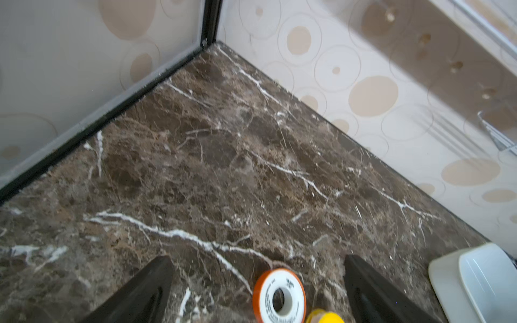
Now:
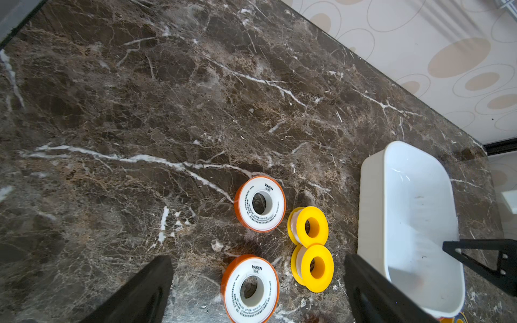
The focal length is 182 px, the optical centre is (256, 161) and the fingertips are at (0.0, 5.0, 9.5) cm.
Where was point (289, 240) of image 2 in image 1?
out of view
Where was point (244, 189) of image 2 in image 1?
[266, 282]
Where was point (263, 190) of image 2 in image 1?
[284, 286]
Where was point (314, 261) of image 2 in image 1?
out of view
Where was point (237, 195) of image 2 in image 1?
[257, 286]
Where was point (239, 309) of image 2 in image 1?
out of view
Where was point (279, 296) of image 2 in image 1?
out of view
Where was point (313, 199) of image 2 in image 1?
[332, 302]
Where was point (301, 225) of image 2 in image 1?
out of view
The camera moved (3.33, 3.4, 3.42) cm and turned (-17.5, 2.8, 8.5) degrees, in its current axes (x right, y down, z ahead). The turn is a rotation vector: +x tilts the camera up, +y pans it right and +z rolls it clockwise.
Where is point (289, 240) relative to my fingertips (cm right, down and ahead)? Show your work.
In image 1: out of view, so can't triangulate
Estimated depth ≈ 27.9 cm
Right of the camera ≈ 5.0 cm
Down from the camera ≈ 11.4 cm
Offset = (right, down, depth) - fingertips = (5.0, 11.4, 27.9) - (0.0, 5.0, 9.5) = (5.0, 6.4, 18.4) cm
If I closed now, would that point be between the fingertips? no
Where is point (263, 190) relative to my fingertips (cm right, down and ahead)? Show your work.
In image 1: (284, 286)
Lens distortion: small, but non-square pixels can throw off triangulation
Estimated depth ≈ 25.8 cm
Right of the camera = (x - centre x) × depth / focal length = (263 - 256) × 25.8 / 182 = 1.0 cm
Down from the camera = (y - centre y) × depth / focal length = (190 - 161) × 25.8 / 182 = 4.1 cm
Offset = (right, down, depth) - fingertips = (1.0, 4.1, 25.8) - (0.0, 5.0, 9.5) = (1.0, -0.9, 16.3) cm
If I closed now, would that point be between the fingertips? no
